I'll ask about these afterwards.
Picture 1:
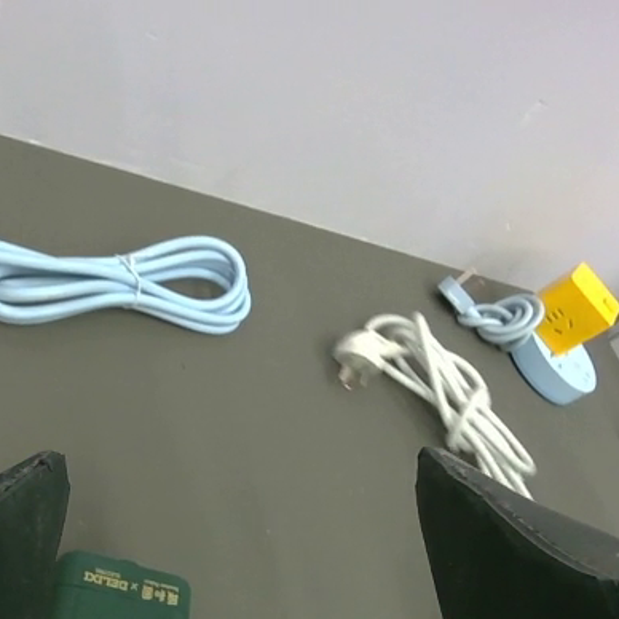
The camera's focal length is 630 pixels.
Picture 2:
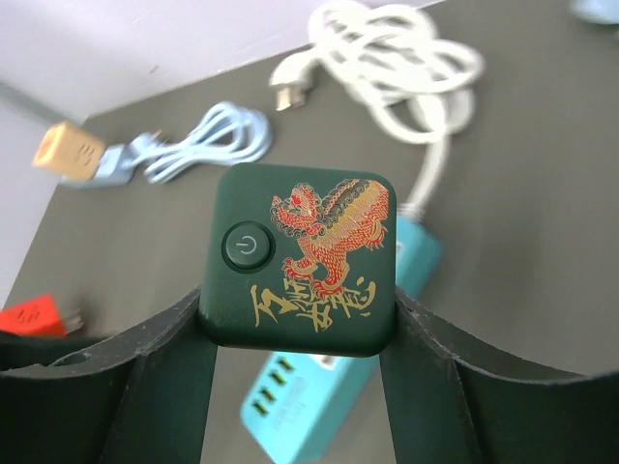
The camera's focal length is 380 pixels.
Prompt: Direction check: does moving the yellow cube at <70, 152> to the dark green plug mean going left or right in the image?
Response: Right

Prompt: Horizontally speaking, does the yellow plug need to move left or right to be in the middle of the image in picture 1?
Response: Left

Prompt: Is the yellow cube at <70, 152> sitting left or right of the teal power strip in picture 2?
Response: Left

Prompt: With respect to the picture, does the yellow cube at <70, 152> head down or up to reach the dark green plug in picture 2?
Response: Down

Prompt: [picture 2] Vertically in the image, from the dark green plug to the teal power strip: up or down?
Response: Down

